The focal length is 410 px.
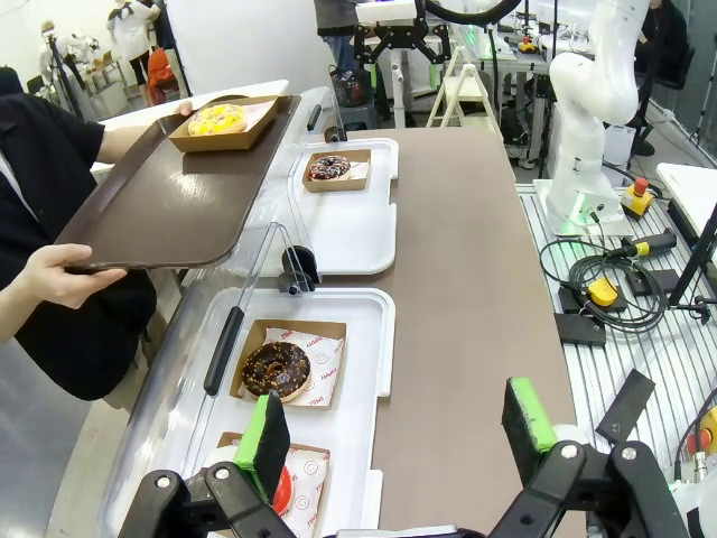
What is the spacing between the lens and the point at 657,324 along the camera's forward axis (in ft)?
2.142

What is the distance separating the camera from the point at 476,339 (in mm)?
565

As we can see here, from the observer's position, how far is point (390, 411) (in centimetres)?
50.2

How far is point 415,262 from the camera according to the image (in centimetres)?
68.7

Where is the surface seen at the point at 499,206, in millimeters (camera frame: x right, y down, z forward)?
(282, -136, 769)

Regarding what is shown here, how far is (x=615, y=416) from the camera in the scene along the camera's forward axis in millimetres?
561

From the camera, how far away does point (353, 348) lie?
56.9 cm

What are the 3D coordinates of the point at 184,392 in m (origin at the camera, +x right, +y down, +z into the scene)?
(-0.248, 0.168, 0.525)

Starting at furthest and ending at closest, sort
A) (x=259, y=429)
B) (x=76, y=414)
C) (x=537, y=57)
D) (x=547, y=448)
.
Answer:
(x=537, y=57) > (x=76, y=414) > (x=259, y=429) > (x=547, y=448)

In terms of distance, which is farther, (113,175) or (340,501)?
(113,175)

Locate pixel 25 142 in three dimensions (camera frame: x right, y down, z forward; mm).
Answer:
(-536, -213, 466)

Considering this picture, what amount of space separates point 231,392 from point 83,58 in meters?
4.491

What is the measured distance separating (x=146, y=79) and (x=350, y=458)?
4410mm

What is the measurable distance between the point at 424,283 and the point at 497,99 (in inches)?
85.85

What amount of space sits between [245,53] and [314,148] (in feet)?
5.159

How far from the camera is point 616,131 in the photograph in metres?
1.812

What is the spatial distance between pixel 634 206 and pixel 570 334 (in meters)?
0.478

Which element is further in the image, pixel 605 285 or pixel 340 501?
pixel 605 285

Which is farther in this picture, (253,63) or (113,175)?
(253,63)

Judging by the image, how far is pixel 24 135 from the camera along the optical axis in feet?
1.523

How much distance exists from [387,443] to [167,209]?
15.83 inches

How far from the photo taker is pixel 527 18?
89.45 inches

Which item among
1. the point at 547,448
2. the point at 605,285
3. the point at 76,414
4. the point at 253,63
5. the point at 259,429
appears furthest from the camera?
the point at 253,63
